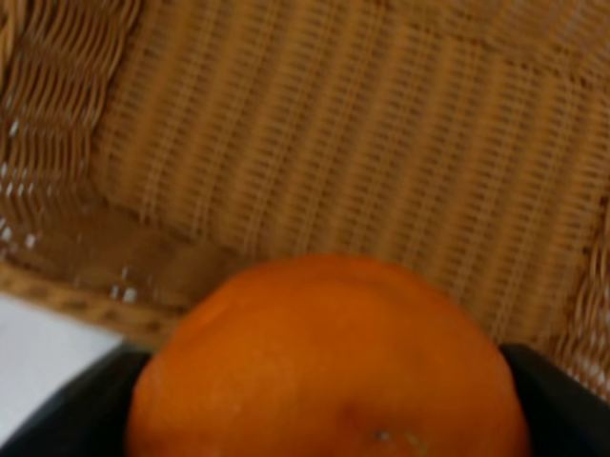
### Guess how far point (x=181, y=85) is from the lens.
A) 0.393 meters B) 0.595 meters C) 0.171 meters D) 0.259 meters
D)

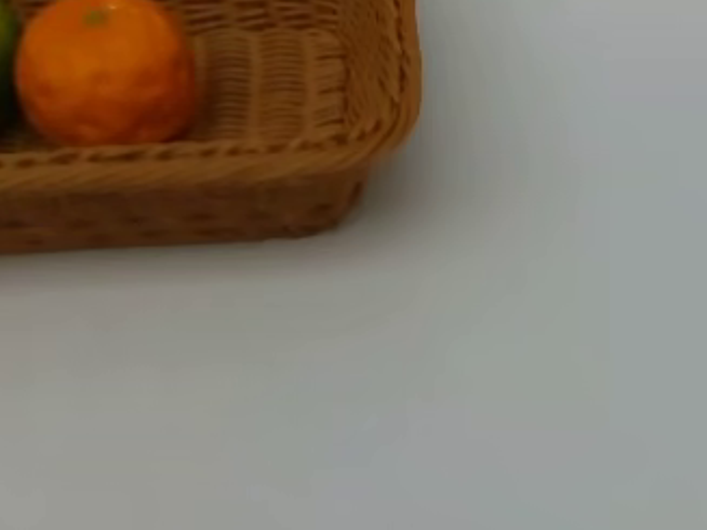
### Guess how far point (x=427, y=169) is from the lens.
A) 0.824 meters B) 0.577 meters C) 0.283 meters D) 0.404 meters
B)

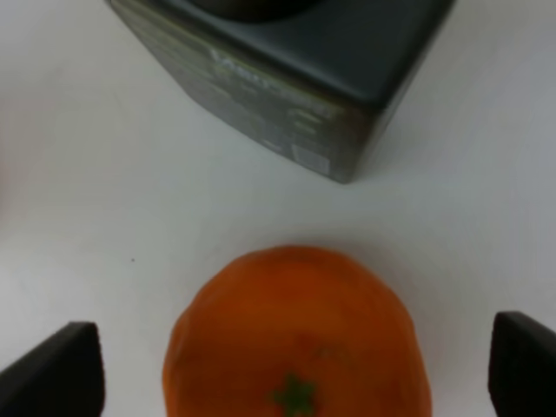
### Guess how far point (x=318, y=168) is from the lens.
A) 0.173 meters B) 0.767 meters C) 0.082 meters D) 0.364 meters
A)

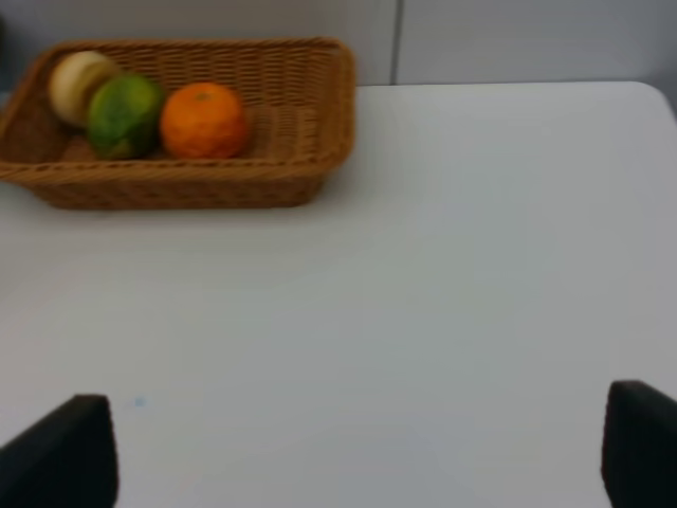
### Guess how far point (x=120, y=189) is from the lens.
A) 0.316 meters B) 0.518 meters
B)

